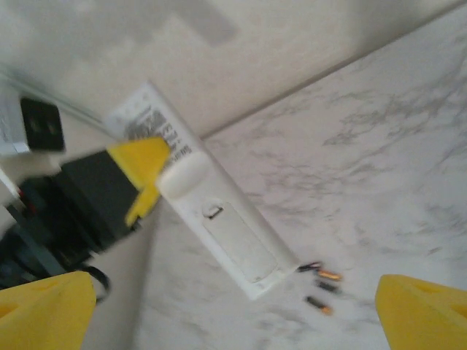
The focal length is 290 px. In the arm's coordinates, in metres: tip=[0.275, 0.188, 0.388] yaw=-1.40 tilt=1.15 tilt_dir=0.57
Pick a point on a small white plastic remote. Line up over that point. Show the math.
Small white plastic remote: pixel (197, 186)
Going straight down, the gripper lands at: (452, 342)
Offset right in the picture ≈ -0.075 m
Offset up in the picture ≈ 0.088 m
Picture right, in the arm's axes = (cos(yaw), sin(yaw)) = (cos(-1.40), sin(-1.40)) = (0.170, -0.985)
Picture up, in the arm's axes = (-sin(yaw), cos(yaw)) = (0.985, 0.170)
Move = offset right × picture right + offset up × picture up = -0.075 × (0.170, -0.985) + 0.088 × (0.985, 0.170) = (0.074, 0.089) m
Target = tip + move = (0.275, 0.188) + (0.074, 0.089) = (0.349, 0.277) m
Distance to move = √(0.074² + 0.089²) = 0.116 m
Already lined up (within 0.02 m)? 0.116 ≥ 0.02, so no
